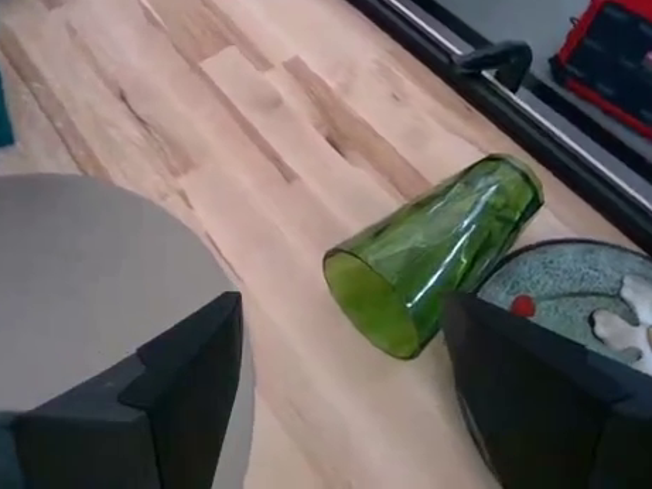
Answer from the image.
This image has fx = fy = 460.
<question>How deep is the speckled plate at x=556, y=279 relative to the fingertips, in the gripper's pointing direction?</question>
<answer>22.2 centimeters</answer>
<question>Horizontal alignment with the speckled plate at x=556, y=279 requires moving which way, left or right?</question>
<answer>right</answer>
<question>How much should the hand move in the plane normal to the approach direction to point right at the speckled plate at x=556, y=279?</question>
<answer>right: 18.0 centimeters, down: 9.9 centimeters</answer>
